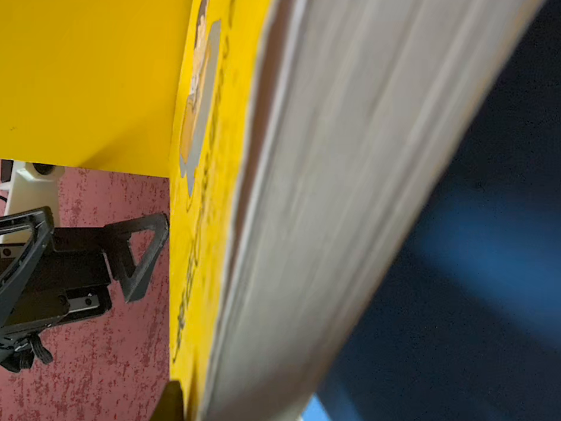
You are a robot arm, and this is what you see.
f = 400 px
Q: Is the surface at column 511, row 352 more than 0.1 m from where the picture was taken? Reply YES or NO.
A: NO.
